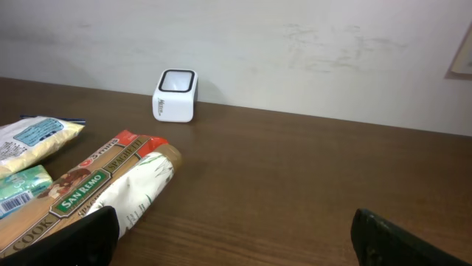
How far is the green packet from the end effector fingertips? 12.8 inches
